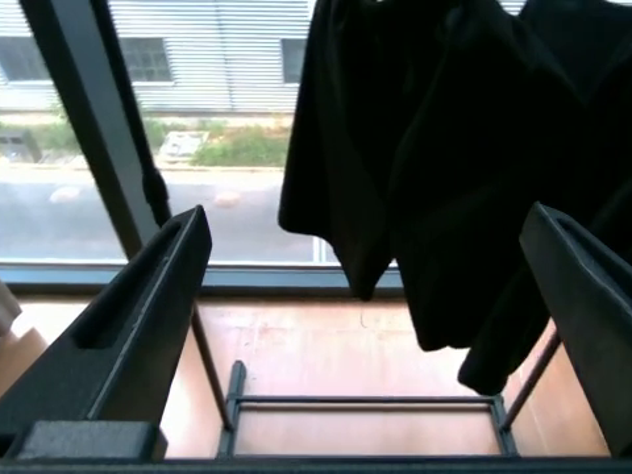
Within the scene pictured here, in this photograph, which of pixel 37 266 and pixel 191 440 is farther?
pixel 37 266

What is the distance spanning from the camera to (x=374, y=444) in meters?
1.154

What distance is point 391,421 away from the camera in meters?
1.203

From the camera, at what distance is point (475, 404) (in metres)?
1.231

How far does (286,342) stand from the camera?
1421 mm

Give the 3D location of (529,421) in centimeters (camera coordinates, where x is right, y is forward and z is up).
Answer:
(61.7, 119.9, -53.5)

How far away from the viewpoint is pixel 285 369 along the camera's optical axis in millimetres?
1338

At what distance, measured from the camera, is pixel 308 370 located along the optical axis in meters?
1.331

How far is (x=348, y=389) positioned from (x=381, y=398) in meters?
0.102

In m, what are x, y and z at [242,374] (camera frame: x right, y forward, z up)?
(-0.224, 1.319, -0.421)

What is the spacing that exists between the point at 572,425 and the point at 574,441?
0.048m

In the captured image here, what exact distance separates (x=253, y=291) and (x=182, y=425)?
0.506 meters

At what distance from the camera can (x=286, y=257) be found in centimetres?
157.0

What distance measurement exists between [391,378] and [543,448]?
0.451m

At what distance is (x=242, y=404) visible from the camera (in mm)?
1258

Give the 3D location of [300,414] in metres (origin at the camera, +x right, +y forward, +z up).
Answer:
(-0.044, 1.232, -0.510)

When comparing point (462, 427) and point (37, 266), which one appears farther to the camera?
point (37, 266)

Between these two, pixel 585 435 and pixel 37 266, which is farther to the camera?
pixel 37 266

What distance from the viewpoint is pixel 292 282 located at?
61.18 inches

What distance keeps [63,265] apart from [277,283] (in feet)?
2.770

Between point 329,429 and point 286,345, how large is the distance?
1.038ft
